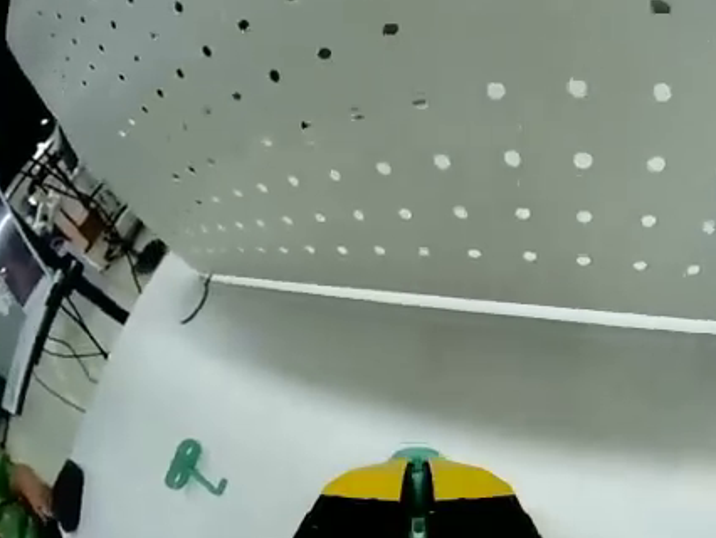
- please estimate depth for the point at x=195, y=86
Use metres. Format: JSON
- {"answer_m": 0.138}
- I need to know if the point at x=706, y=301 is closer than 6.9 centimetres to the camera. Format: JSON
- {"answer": false}
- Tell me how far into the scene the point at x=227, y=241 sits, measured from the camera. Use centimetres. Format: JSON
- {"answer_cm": 26.3}
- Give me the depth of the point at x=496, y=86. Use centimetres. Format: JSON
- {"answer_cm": 9.0}
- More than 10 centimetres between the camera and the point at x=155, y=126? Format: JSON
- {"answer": true}
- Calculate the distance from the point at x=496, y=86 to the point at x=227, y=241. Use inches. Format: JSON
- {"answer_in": 8.9}
